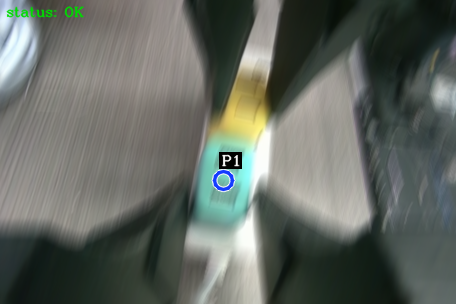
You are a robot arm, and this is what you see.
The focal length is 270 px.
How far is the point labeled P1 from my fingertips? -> 23 millimetres
